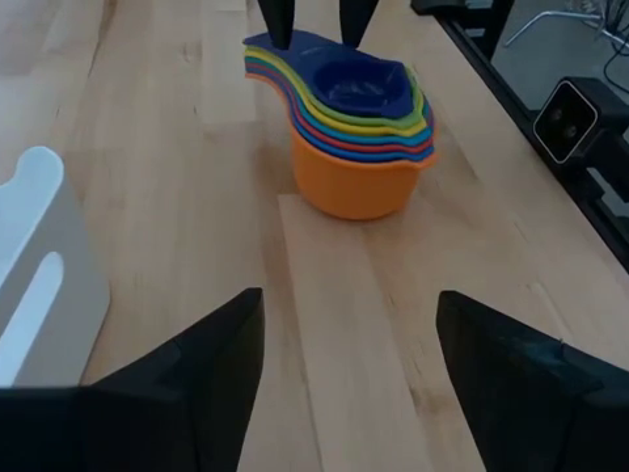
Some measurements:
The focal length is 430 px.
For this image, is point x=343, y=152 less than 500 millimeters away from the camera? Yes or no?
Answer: yes
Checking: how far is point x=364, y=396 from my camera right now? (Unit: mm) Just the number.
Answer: 191
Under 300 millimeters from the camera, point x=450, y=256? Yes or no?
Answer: yes
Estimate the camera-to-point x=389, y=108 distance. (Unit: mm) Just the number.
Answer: 216
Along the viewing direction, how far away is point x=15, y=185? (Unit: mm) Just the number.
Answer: 180
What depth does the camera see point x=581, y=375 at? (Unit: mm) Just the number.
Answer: 63
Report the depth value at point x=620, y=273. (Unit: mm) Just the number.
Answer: 243
